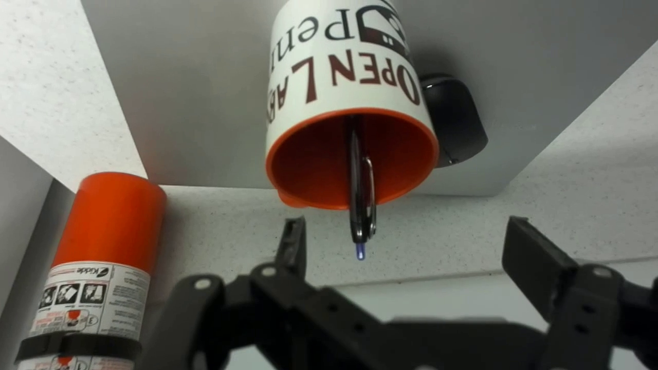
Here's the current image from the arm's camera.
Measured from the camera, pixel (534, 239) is 13.8 centimeters away.
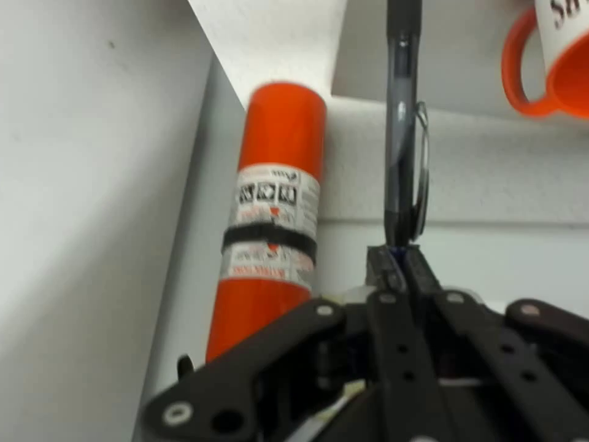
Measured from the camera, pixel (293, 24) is 37.3 centimeters away.
